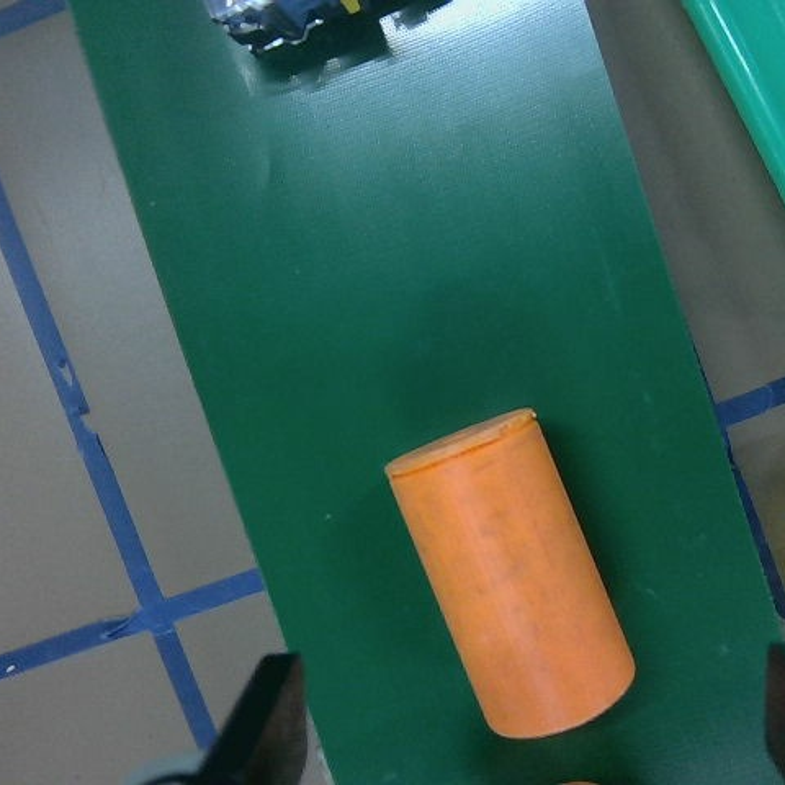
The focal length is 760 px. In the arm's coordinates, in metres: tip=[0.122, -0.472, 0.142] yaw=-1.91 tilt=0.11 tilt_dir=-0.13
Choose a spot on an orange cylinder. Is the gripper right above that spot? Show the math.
Orange cylinder: pixel (488, 511)
Going straight down, the gripper lands at: (523, 614)
Gap right in the image: about -0.010 m
Gap up in the image: about 0.027 m
Image right, in the arm's axes = (cos(yaw), sin(yaw)) = (cos(-1.91), sin(-1.91)) = (-0.333, -0.943)
Image up, in the arm's axes = (-sin(yaw), cos(yaw)) = (0.943, -0.333)
Move = gap right * image right + gap up * image up = -0.010 * (-0.333, -0.943) + 0.027 * (0.943, -0.333) = (0.029, 0.000) m
Target = tip + move = (0.122, -0.472) + (0.029, 0.000) = (0.151, -0.472) m
Length of the move = sqrt(0.029^2 + 0.000^2) = 0.029 m
Lined up (within 0.02 m)? 0.029 >= 0.02, so no
